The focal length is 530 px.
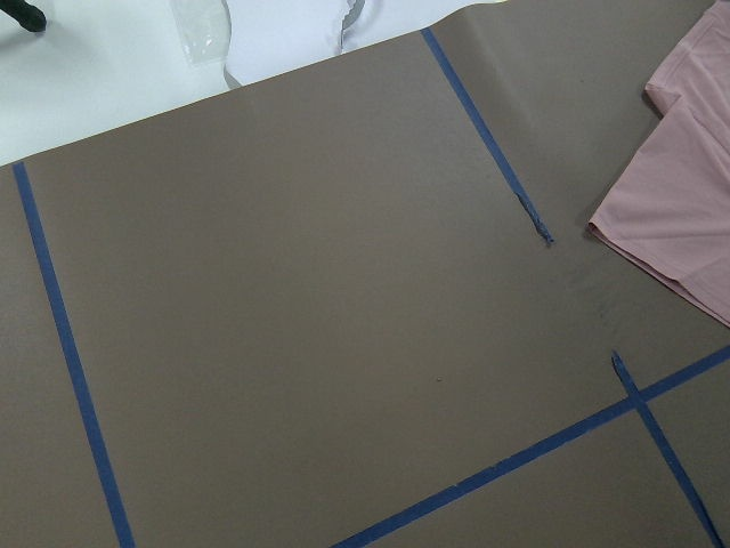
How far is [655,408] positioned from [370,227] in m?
0.281

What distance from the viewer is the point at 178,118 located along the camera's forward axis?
0.488 m

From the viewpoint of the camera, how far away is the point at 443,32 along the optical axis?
538mm

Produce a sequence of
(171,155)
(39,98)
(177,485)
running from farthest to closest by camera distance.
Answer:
1. (39,98)
2. (171,155)
3. (177,485)

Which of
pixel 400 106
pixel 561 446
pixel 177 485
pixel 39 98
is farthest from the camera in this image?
pixel 39 98

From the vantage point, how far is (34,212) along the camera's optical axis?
1.479 ft

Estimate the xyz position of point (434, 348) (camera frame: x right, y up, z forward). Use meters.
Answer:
(0.056, -0.059, 0.438)

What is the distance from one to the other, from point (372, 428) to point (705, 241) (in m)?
0.350

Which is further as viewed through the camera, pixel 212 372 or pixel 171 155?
pixel 171 155

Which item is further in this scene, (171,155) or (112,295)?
(171,155)

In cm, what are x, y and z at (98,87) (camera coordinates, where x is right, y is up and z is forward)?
(-30.3, 21.6, 60.2)

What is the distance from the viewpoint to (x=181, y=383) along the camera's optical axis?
1.364 feet

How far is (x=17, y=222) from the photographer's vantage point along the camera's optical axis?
44.7 centimetres

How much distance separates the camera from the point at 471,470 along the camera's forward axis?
16.16 inches

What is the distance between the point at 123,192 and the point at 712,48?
2.005 feet

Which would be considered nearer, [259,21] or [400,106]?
[400,106]

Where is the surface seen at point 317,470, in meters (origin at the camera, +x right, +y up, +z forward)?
(-0.036, -0.147, 0.403)

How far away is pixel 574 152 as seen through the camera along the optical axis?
0.507 meters

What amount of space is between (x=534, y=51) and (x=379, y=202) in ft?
0.779

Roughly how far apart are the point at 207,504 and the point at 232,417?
0.064 m

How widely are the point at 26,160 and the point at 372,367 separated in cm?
35.3

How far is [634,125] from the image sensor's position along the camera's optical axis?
1.714 ft

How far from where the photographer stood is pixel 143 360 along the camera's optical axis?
0.419 metres
